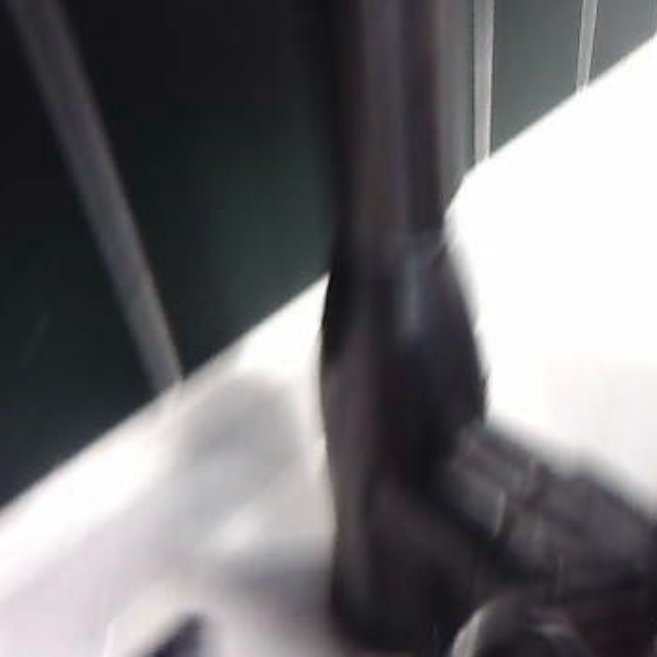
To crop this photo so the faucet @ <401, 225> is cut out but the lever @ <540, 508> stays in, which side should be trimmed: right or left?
left

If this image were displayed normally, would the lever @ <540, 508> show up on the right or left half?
right

